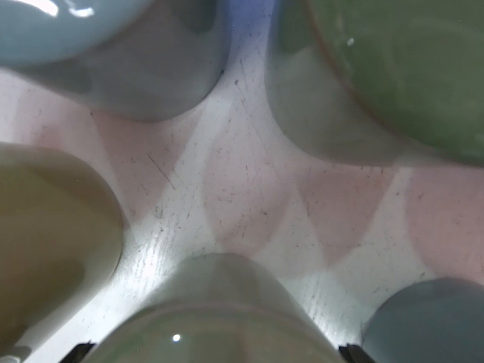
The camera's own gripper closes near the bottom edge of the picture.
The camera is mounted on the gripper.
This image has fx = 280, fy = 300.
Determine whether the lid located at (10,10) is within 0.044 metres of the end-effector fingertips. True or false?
False
